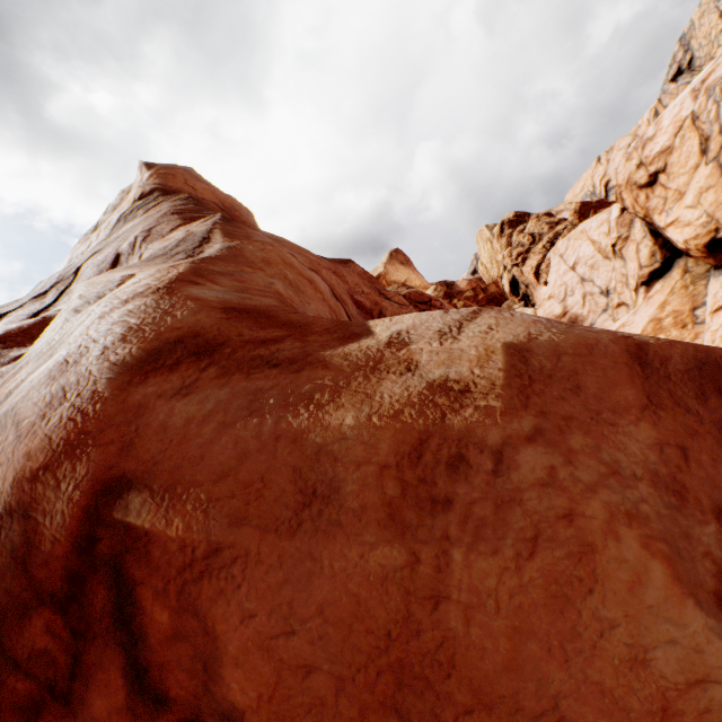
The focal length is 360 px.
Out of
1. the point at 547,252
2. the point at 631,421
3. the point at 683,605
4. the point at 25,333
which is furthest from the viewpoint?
the point at 547,252

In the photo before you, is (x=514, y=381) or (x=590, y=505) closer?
(x=590, y=505)

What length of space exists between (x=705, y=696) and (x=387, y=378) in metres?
2.34

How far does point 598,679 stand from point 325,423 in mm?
1972

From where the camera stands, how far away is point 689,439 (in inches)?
98.7

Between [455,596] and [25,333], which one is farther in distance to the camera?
[25,333]

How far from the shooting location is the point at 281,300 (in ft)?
16.3

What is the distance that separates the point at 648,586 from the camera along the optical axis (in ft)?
6.15

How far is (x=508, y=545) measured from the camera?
200 centimetres

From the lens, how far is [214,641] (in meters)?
2.22

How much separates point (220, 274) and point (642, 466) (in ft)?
16.2

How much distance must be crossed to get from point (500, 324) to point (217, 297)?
3.03 m

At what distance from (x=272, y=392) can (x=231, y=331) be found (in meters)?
0.96

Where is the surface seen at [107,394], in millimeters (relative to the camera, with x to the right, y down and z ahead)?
(-2133, 280, 3041)

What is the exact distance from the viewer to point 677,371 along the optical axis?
9.25ft

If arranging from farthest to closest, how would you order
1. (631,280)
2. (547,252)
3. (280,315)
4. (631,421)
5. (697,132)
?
(547,252) → (631,280) → (697,132) → (280,315) → (631,421)

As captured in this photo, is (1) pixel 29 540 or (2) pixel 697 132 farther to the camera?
(2) pixel 697 132

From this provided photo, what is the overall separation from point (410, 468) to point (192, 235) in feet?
23.7

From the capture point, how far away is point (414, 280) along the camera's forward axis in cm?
5934

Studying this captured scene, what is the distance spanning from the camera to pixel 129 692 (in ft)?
7.73

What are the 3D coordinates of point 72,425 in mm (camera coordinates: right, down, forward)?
(-2373, 534, 2973)

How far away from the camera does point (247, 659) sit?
2.17 metres

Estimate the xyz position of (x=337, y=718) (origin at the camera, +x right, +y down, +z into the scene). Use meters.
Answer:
(-0.13, 2.01, 2.03)
